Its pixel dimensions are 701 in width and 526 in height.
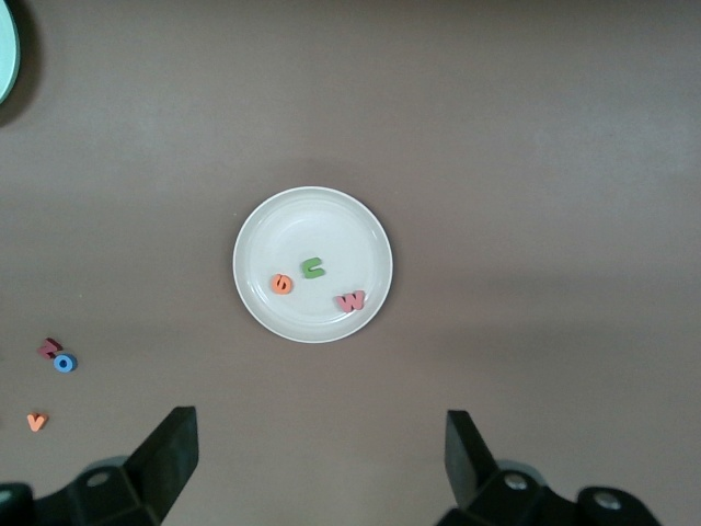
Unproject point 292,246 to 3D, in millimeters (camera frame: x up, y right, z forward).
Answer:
(24, -77, 544)

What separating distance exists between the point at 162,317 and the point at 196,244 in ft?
0.36

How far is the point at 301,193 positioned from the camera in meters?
0.52

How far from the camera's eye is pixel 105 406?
59.3cm

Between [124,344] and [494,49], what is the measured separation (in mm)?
611

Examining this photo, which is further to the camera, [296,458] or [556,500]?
[296,458]

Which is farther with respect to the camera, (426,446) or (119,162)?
(426,446)

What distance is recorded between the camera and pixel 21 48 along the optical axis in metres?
0.51

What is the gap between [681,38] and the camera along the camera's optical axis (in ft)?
1.65

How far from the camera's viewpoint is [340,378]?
22.85 inches

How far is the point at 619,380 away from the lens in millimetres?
576

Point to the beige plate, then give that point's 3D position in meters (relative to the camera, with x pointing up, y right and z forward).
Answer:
(312, 219), at (0.057, -0.051, 0.537)

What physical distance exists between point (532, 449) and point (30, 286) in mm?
726

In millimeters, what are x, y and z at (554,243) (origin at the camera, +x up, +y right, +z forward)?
(27, 260, 545)

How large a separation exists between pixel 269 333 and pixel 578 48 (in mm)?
525

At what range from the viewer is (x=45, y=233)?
0.55 meters

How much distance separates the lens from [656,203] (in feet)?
1.75

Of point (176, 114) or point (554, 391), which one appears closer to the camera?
point (176, 114)
